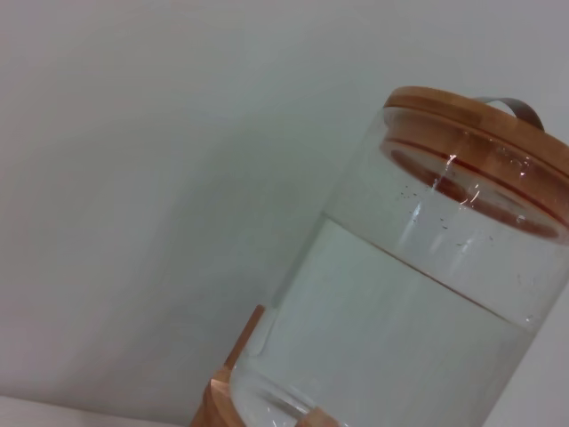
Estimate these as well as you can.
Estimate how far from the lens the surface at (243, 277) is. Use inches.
around 17.5 in
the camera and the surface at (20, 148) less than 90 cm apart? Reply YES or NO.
YES
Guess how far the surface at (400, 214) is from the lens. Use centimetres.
around 28.8 cm
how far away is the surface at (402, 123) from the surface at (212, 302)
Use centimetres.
around 22.2 cm
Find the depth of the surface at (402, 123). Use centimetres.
around 30.4 cm
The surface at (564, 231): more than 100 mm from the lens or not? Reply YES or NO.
YES
